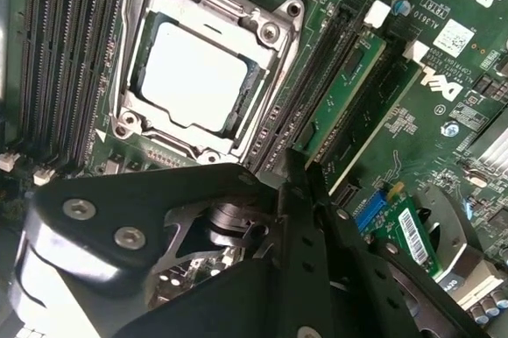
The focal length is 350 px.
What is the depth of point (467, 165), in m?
0.18
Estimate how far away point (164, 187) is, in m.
0.09
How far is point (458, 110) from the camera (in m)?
0.17
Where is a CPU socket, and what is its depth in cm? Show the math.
Pixel: (207, 58)
Edge pixels: (119, 57), (281, 85)
Apparent size = sqrt((281 - 119)^2 + (85 - 57)^2) = 164 px
True size ≈ 7.8 cm
Depth = focal length * true size / apparent size = 350 * 7.8 / 164 = 16.6 cm
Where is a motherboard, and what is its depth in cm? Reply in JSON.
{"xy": [342, 80], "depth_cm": 15.7}
